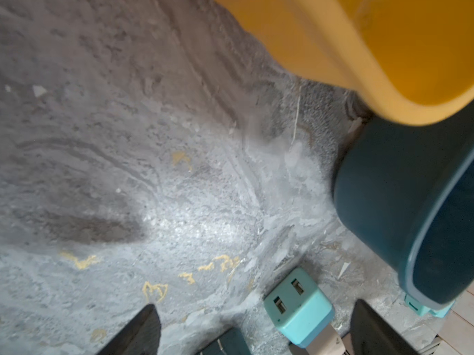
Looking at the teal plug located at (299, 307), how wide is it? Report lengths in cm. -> About 4.8 centimetres, judging by the image.
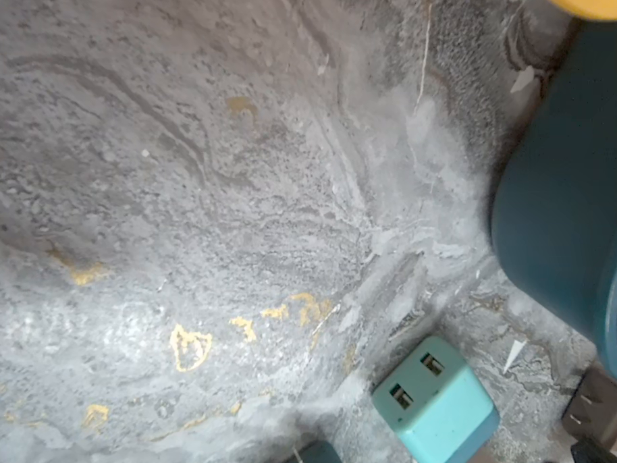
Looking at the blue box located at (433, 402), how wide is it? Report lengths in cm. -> About 3.8 centimetres, judging by the image.
